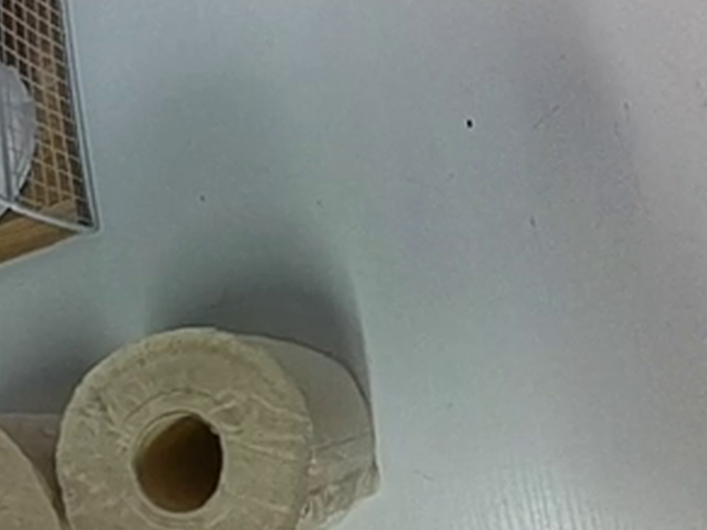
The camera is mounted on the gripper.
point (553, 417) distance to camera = 38.7 cm
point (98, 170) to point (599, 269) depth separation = 7.9 cm
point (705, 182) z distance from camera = 38.3 cm
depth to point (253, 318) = 43.3 cm
